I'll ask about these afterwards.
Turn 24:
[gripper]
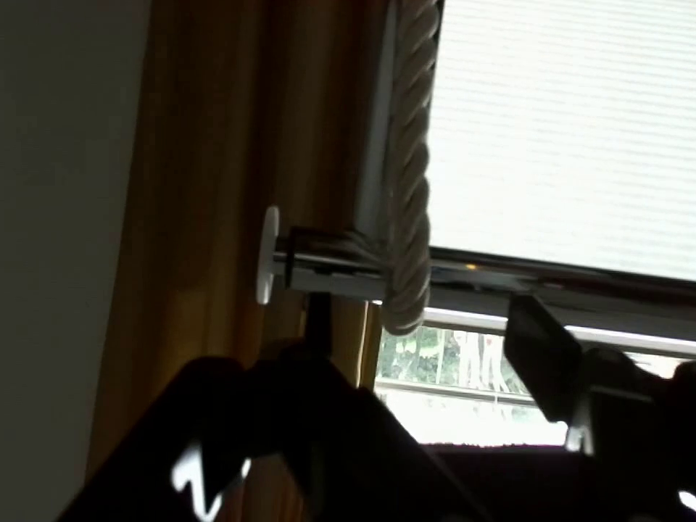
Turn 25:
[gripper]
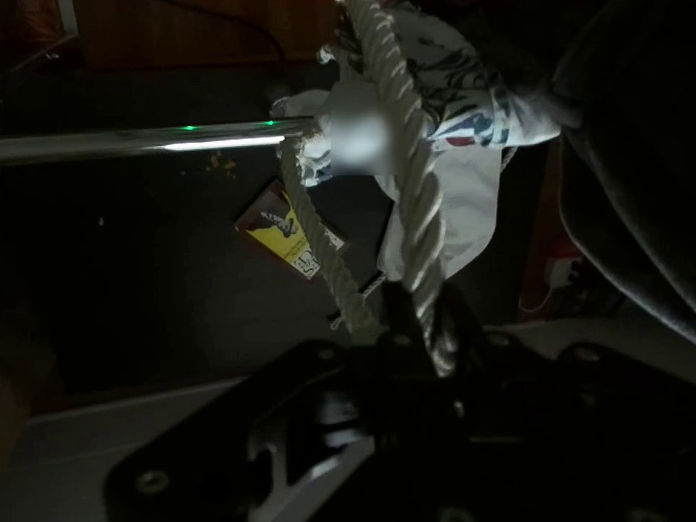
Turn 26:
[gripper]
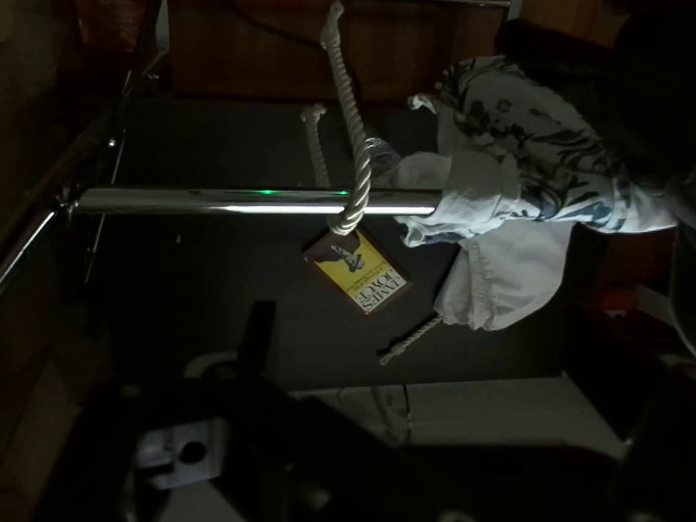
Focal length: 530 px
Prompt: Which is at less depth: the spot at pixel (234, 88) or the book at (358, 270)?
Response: The book at (358, 270)

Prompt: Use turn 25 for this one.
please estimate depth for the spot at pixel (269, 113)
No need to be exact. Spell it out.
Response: Eighty-one centimetres

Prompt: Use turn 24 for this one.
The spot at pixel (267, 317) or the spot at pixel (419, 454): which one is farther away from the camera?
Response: The spot at pixel (267, 317)

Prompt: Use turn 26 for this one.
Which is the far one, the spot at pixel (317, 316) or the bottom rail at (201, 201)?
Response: The spot at pixel (317, 316)

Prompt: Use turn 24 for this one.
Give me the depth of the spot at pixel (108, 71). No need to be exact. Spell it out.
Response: One hundred four centimetres

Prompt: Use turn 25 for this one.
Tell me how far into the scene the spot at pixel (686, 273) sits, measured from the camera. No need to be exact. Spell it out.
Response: Thirty-two centimetres

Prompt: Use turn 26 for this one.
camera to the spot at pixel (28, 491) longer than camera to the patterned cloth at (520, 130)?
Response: Yep

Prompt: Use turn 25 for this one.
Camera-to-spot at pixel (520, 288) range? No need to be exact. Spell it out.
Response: One hundred fourteen centimetres

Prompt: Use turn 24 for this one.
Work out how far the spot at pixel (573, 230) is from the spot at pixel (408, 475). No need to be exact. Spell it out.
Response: One hundred eighteen centimetres

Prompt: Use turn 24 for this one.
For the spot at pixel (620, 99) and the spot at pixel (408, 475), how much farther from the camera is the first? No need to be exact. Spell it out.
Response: One hundred eleven centimetres

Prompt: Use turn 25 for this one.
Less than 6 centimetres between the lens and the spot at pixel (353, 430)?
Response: Nope

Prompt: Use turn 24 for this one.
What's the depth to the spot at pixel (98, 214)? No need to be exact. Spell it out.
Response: One hundred three centimetres

